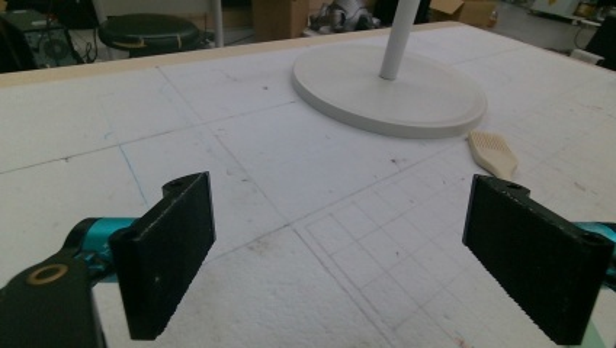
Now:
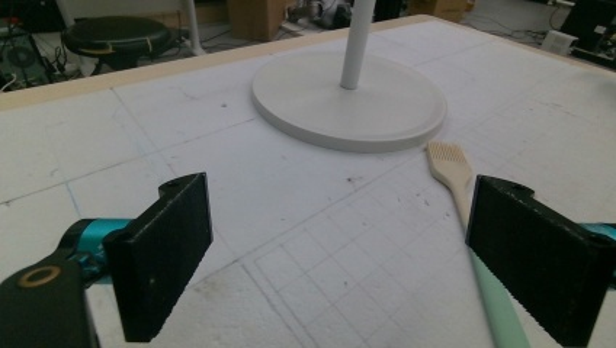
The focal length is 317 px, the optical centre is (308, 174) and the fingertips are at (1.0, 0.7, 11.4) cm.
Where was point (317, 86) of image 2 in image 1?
[356, 75]
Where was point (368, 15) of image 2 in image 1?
[411, 14]
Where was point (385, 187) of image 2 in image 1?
[430, 170]
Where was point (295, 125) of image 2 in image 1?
[339, 108]
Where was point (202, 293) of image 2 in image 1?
[256, 251]
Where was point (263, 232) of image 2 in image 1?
[312, 202]
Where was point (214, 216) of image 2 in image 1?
[261, 185]
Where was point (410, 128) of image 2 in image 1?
[451, 117]
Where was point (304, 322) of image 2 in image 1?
[358, 285]
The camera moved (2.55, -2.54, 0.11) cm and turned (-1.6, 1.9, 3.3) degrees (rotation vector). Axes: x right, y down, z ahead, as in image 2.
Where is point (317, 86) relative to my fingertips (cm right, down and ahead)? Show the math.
In image 1: (356, 75)
Lens distortion: small
Corrected for the turn = (356, 75) rotated by (1.6, -1.9, -3.3) degrees = (340, 63)
Shift in x = 340 - 317 = 23 px
Pixels from centre = 340 - 308 = 32 px
Depth = (focal length × move right - pixels from centre × move ahead) / shift = (317 × 2.55 - 32 × 0.11) / 23 = (808.35 - 3.52) / 23 = 804.83 / 23 = 35.0 cm
Right of the camera = (x - centre x) × depth / focal length = (317 - 308) × 35.0 / 317 = 1.0 cm
Down from the camera = (y - centre y) × depth / focal length = (86 - 174) × 35.0 / 317 = -9.7 cm
From the fingertips = (right, down, depth) - fingertips = (1.0, -9.7, 35.0) - (1.0, 0.7, 11.4) = (0.0, -10.4, 23.6) cm
Between the fingers? no
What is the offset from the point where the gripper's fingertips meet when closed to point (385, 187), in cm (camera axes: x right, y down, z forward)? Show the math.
In image 1: (430, 170)
Lens distortion: small
Corrected for the turn = (430, 170) rotated by (1.6, -1.9, -3.3) degrees = (418, 155)
Shift in x = 418 - 385 = 33 px
Pixels from centre = 418 - 308 = 110 px
Depth = (focal length × move right - pixels from centre × move ahead) / shift = (317 × 2.55 - 110 × 0.11) / 33 = (808.35 - 12.1) / 33 = 796.25 / 33 = 24.1 cm
Right of the camera = (x - centre x) × depth / focal length = (385 - 308) × 24.1 / 317 = 5.9 cm
Down from the camera = (y - centre y) × depth / focal length = (187 - 174) × 24.1 / 317 = 1.0 cm
From the fingertips = (right, down, depth) - fingertips = (5.9, 1.0, 24.1) - (1.0, 0.7, 11.4) = (4.9, 0.3, 12.7) cm
Between the fingers? no
